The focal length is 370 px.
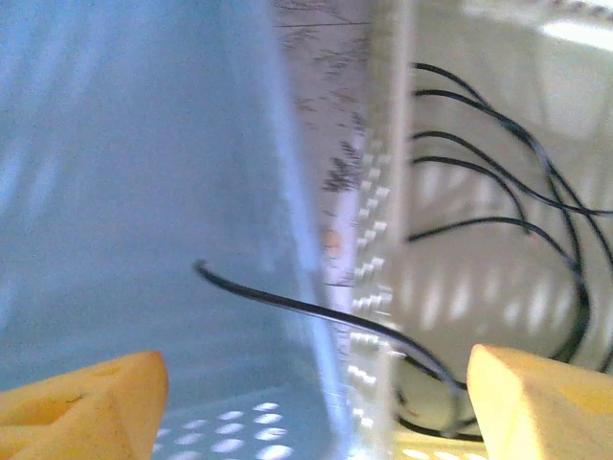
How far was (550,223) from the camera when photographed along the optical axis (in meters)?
0.222

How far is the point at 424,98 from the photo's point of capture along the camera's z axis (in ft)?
0.748

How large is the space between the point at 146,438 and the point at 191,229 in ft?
0.385

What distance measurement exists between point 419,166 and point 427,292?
0.073m

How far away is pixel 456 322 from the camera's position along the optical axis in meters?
0.199

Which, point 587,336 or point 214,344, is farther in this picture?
point 587,336

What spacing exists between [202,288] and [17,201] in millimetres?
99

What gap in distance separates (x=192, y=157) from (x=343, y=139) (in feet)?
0.278

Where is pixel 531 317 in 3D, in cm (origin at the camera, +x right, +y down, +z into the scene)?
(12.4, 4.9, 20.6)

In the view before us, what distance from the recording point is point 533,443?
0.223 ft

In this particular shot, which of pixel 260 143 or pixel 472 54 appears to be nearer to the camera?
pixel 260 143

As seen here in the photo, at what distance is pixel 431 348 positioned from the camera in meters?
0.194

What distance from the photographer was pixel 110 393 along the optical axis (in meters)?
0.071

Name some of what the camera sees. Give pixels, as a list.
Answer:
- thin black wires [287,302]

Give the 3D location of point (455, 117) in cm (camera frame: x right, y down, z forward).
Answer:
(9.0, -7.0, 22.8)

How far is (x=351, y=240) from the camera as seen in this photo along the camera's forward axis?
0.203 meters

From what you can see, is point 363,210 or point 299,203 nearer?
point 299,203

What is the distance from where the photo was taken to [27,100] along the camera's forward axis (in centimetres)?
19.0
